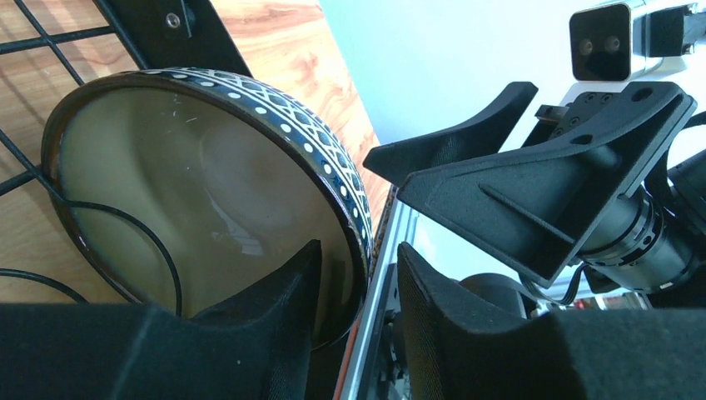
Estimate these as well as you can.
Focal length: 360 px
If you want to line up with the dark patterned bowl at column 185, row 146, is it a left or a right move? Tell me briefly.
The answer is left.
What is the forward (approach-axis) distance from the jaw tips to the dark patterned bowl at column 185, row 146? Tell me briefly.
Something like 0.6 inches.
